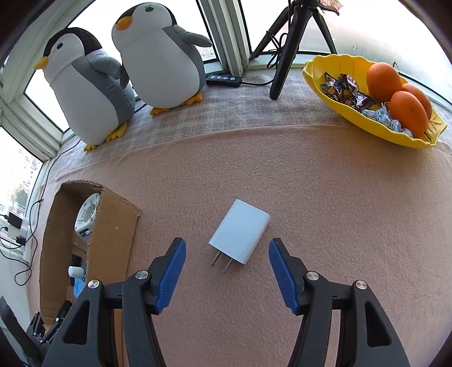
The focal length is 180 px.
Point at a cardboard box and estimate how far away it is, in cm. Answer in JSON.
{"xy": [106, 254], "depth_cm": 13.7}
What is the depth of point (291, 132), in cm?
19.4
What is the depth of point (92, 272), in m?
0.116
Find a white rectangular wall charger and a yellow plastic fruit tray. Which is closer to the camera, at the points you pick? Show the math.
White rectangular wall charger: pixel (239, 232), depth ≈ 14.0 cm
Yellow plastic fruit tray: pixel (336, 65), depth ≈ 19.0 cm
Comparison: 14.0 < 19.0
Answer: white rectangular wall charger
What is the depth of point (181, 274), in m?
0.157
